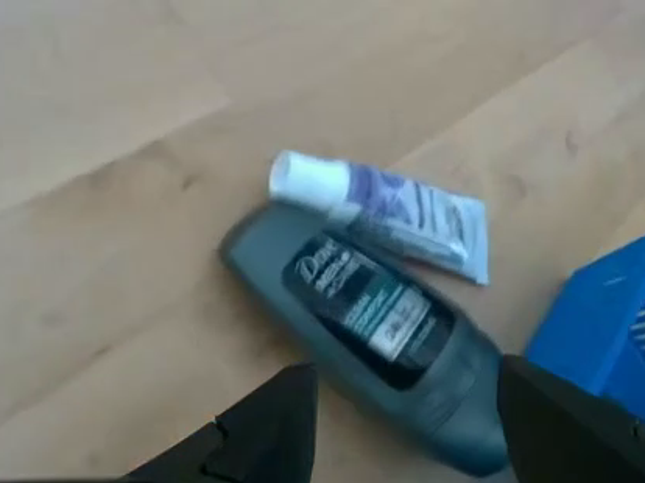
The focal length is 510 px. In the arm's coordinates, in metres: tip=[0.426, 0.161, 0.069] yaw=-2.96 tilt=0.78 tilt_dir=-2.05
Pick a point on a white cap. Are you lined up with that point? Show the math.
White cap: at (310, 179)
Spot straight below the gripper: (282, 386)
Offset right in the picture ≈ -0.003 m
Offset up in the picture ≈ 0.064 m
Picture right, in the arm's axes = (cos(yaw), sin(yaw)) = (cos(-2.96), sin(-2.96)) = (-0.984, -0.181)
Picture up, in the arm's axes = (-sin(yaw), cos(yaw)) = (0.181, -0.984)
Move = offset right * picture right + offset up * picture up = -0.003 * (-0.984, -0.181) + 0.064 * (0.181, -0.984) = (0.015, -0.062) m
Target = tip + move = (0.426, 0.161) + (0.015, -0.062) = (0.441, 0.099) m
Length of the move = sqrt(0.015^2 + (-0.062)^2) = 0.064 m
Lined up (within 0.02 m)? 0.064 >= 0.02, so no
